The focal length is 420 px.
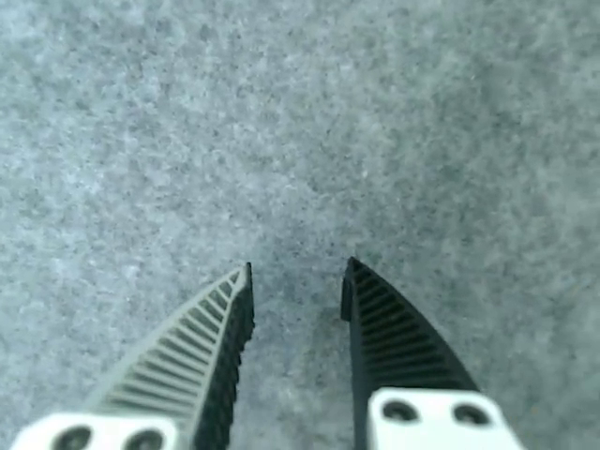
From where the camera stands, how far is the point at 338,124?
11.7cm

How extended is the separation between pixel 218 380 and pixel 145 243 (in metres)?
0.051

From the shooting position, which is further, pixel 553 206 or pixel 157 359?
pixel 553 206

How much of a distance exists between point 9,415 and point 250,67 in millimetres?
129

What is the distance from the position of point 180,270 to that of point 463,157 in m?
0.088

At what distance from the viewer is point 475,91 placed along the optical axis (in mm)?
117

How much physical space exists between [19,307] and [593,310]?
0.574 ft

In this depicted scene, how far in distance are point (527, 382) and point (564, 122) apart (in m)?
0.082

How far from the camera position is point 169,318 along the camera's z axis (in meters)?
0.099

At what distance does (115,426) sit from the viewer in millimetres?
69

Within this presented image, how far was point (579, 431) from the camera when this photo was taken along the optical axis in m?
0.144

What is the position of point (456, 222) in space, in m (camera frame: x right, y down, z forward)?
(0.046, -0.002, 0.125)

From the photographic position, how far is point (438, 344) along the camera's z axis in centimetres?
8.9

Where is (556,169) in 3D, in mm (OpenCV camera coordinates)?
(74, -17, 123)

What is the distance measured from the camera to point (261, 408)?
13.5 cm

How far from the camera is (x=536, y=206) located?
0.410 feet

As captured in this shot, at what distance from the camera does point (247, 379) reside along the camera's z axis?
0.132 meters

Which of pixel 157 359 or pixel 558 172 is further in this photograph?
pixel 558 172

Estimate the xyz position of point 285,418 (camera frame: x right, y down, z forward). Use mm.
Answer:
(-4, 61, 136)
